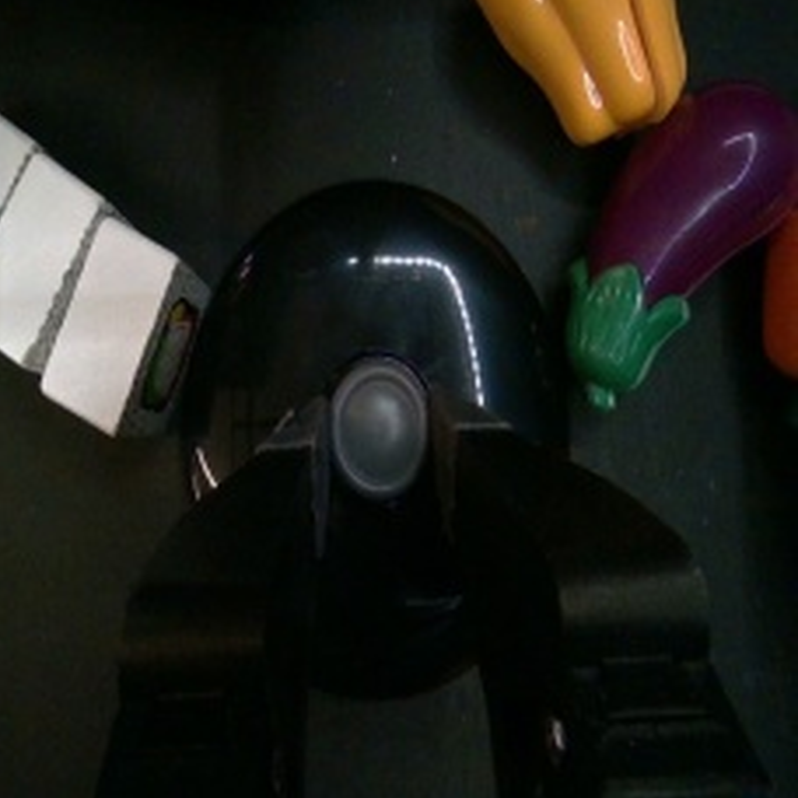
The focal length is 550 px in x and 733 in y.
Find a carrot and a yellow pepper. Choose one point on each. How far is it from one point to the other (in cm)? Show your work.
Carrot: at (782, 278), depth: about 15.3 cm
Yellow pepper: at (582, 1), depth: about 13.8 cm
Gap in the image plane: about 8.1 cm
Depth gap = 15.3 - 13.8 = 1.5 cm
Distance = sqrt(gap in the image plane^2 + depth gap^2) = sqrt(8.1^2 + 1.5^2) = 8.2 cm
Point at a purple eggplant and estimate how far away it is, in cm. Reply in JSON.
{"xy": [719, 173], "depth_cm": 13.9}
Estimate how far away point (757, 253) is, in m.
0.169
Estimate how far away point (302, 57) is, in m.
0.175
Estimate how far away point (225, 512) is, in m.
0.090
